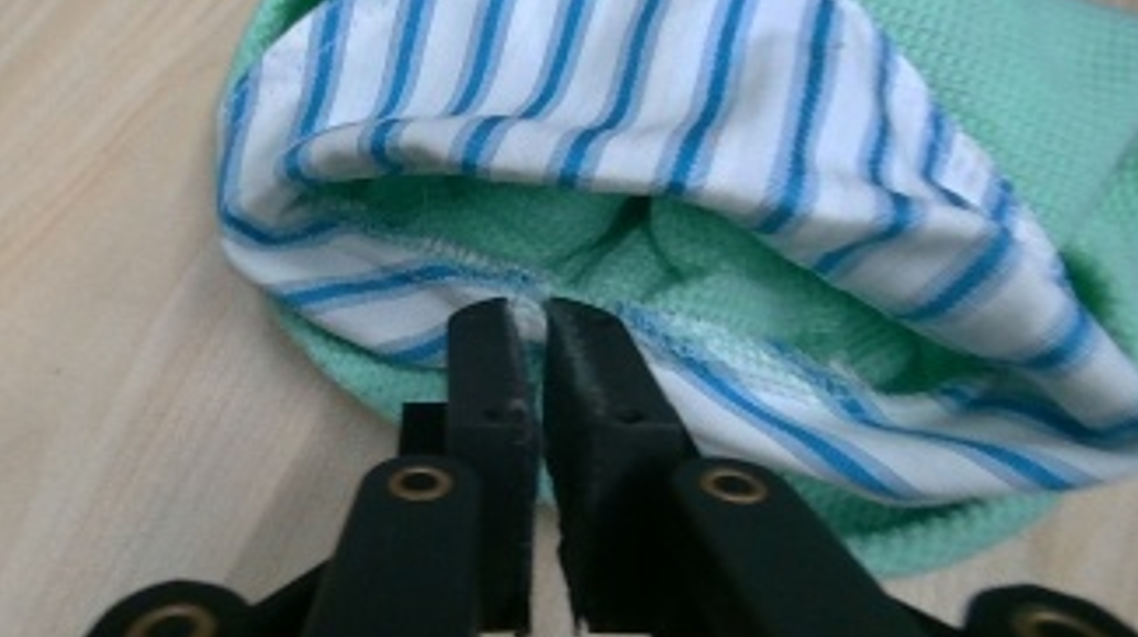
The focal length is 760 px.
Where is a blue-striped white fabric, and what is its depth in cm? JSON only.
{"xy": [600, 43], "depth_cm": 11.1}
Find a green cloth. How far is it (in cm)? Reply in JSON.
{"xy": [1048, 68], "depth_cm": 13.2}
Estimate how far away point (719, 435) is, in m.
0.095
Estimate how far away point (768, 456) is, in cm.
9.8
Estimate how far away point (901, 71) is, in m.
0.119
